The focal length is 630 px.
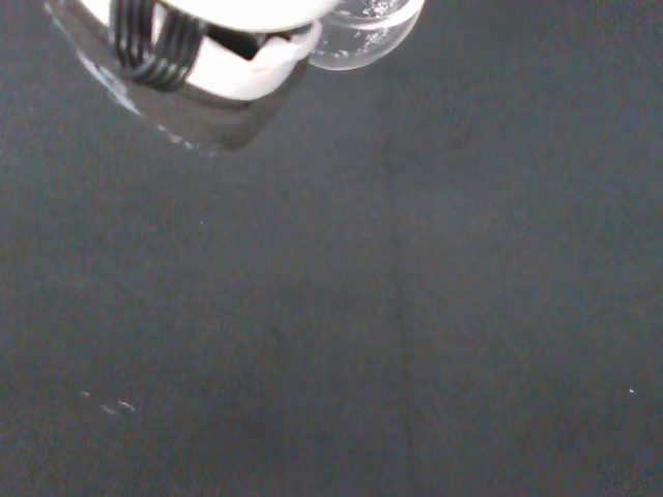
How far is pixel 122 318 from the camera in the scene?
0.763ft

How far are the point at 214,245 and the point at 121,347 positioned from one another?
0.170 ft

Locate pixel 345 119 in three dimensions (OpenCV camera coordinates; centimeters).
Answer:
(0.5, -5.9, 28.6)

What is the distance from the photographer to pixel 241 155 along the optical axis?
0.271 meters

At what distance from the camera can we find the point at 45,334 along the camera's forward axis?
0.745ft

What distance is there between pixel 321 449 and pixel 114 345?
83mm

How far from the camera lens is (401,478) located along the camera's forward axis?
8.56 inches

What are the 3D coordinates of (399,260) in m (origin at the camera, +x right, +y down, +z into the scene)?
(0.026, 0.004, 0.256)

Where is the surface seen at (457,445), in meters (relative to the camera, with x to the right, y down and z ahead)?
(0.043, 0.070, 0.225)

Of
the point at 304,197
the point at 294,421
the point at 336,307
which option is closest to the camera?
the point at 294,421

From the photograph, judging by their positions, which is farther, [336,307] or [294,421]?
[336,307]

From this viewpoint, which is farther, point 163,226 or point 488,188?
point 488,188

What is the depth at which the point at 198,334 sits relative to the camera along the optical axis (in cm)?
23.3

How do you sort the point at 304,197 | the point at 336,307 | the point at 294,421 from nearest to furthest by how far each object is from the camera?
the point at 294,421 < the point at 336,307 < the point at 304,197

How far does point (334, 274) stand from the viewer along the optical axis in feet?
0.820

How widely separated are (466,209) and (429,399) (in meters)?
0.085

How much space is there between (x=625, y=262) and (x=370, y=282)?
0.358 ft

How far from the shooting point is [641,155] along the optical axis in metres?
0.294

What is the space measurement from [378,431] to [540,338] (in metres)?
0.075

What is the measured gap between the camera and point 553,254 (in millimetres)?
265

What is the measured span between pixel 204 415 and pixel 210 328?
0.104 feet

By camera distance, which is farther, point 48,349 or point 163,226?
point 163,226

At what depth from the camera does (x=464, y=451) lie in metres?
0.224
